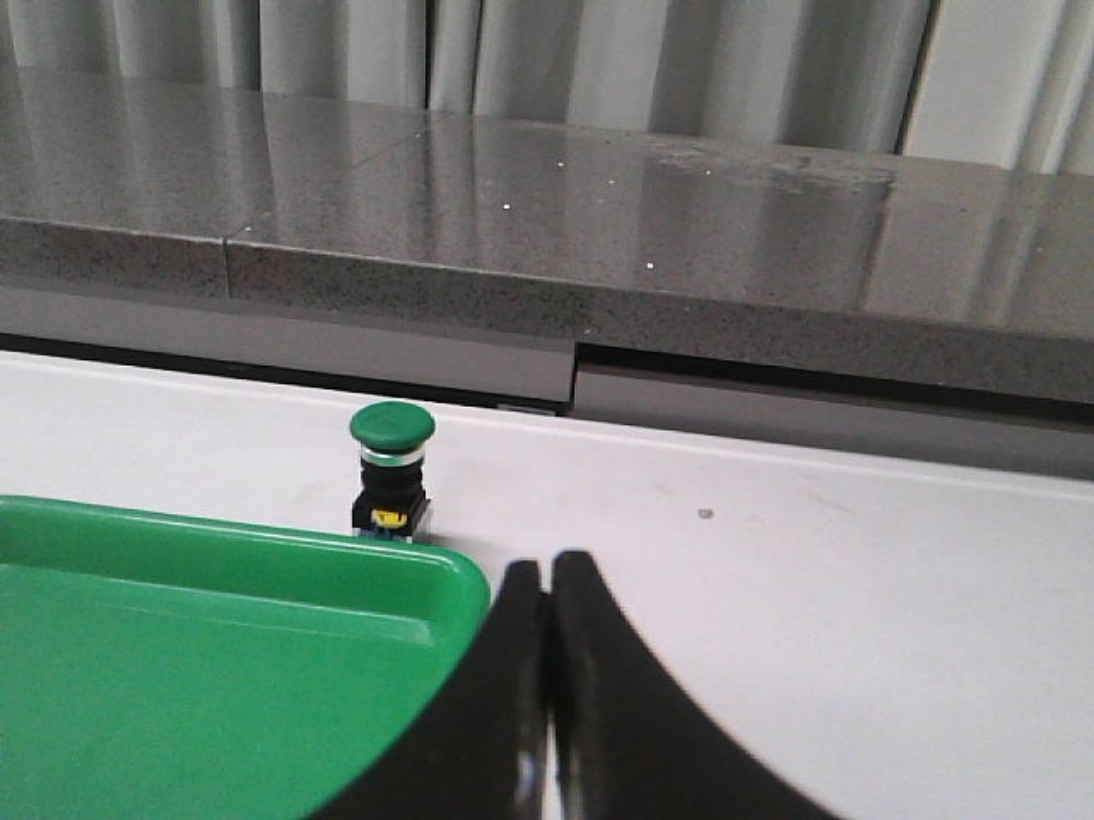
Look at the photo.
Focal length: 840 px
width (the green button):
37 millimetres
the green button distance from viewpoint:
377 millimetres
